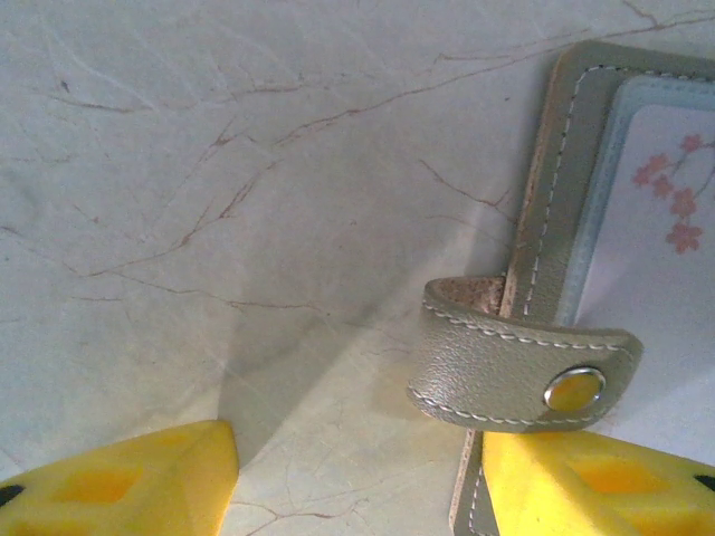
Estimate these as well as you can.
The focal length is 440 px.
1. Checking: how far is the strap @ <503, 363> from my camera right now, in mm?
67 millimeters
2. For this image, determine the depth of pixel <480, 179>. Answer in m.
0.08 meters
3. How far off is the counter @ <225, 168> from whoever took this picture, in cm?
7 centimeters
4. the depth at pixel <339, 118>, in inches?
3 inches
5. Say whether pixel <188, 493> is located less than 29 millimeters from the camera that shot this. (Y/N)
N
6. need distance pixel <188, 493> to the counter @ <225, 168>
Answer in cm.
5 centimeters
